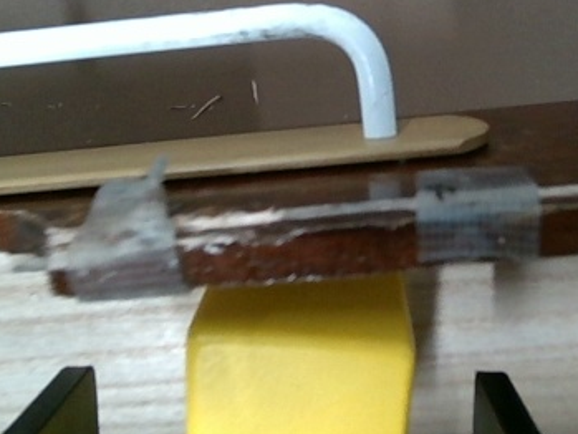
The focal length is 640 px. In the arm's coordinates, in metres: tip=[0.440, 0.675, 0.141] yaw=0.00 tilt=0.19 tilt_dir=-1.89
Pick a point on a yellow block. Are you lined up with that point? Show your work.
Yellow block: at (298, 366)
Where the gripper would land: (291, 386)
Offset right in the picture ≈ 0.004 m
Offset up in the picture ≈ 0.017 m
Picture right, in the arm's axes = (cos(yaw), sin(yaw)) = (cos(0.00), sin(0.00)) = (1.000, 0.000)
Picture up, in the arm's axes = (-sin(yaw), cos(yaw)) = (0.000, 1.000)
Move = offset right × picture right + offset up × picture up = 0.004 × (1.000, 0.000) + 0.017 × (0.000, 1.000) = (0.004, 0.017) m
New position = tip + move = (0.440, 0.675) + (0.004, 0.017) = (0.444, 0.692) m
Length of the move = √(0.004² + 0.017²) = 0.017 m
Lined up (within 0.02 m)? 0.017 < 0.02, so yes
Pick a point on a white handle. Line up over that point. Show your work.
White handle: at (275, 22)
Where the gripper would land: (291, 386)
Offset right in the picture ≈ 0.000 m
Offset up in the picture ≈ 0.092 m
Picture right, in the arm's axes = (cos(yaw), sin(yaw)) = (cos(0.00), sin(0.00)) = (1.000, 0.000)
Picture up, in the arm's axes = (-sin(yaw), cos(yaw)) = (0.000, 1.000)
Move = offset right × picture right + offset up × picture up = 0.000 × (1.000, 0.000) + 0.092 × (0.000, 1.000) = (0.000, 0.092) m
New position = tip + move = (0.440, 0.675) + (0.000, 0.092) = (0.440, 0.767) m
Length of the move = √(0.000² + 0.092²) = 0.092 m
Already lined up (within 0.02 m)? 0.092 ≥ 0.02, so no
